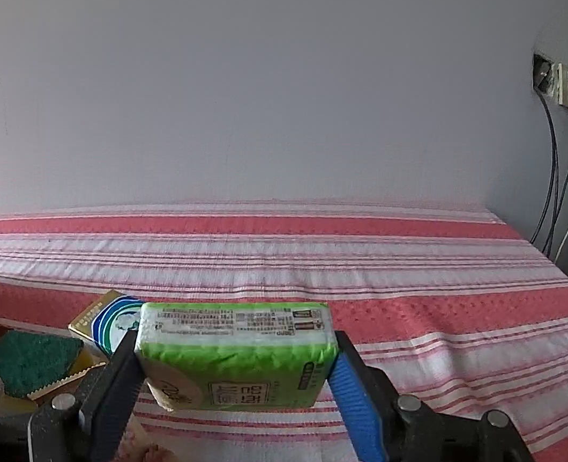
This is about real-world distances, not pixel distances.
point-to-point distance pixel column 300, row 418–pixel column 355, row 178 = 0.358 m
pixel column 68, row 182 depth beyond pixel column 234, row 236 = 0.055 m
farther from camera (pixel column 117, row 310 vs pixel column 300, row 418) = pixel column 117, row 310
